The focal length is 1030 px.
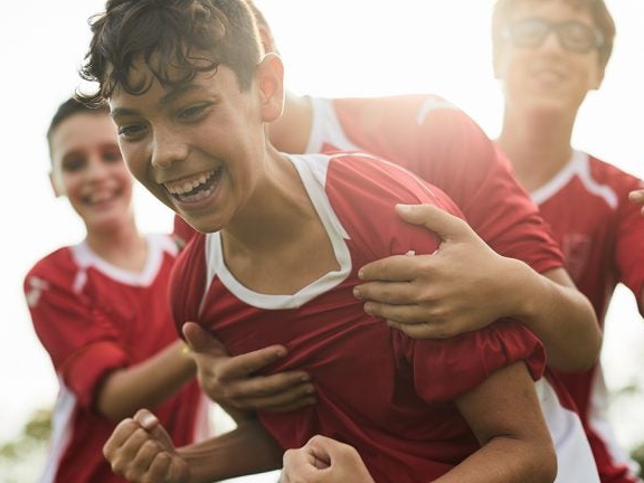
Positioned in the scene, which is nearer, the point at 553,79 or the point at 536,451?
the point at 536,451

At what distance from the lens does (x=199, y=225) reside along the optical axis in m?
2.44

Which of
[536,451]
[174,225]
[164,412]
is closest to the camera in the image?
[536,451]

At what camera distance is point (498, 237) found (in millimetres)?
2778

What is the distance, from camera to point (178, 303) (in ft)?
9.25

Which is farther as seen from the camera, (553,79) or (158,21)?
(553,79)

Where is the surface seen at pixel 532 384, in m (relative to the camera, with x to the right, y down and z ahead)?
(0.48, 0.33, 2.37)

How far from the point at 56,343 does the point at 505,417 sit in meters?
2.63

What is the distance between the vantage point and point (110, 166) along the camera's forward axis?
456 centimetres

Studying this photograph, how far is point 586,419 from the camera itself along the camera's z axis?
3.61 metres

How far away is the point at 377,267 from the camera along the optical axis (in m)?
2.37

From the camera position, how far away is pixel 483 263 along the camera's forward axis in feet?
7.83

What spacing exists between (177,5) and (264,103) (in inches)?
13.0

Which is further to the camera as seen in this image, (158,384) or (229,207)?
(158,384)

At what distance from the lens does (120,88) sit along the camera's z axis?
7.69 ft

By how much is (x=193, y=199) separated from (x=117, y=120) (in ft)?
0.84

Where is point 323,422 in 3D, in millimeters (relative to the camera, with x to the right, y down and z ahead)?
(4, 457, 2618)

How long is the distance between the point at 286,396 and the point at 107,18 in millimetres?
1024

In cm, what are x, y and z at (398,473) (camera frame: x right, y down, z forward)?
(18, 56, 250)

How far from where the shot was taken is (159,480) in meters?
2.72

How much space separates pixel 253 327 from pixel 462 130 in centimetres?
84

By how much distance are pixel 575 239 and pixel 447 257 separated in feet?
4.63

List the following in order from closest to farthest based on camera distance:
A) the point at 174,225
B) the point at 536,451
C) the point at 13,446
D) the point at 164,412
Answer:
the point at 536,451 → the point at 174,225 → the point at 164,412 → the point at 13,446
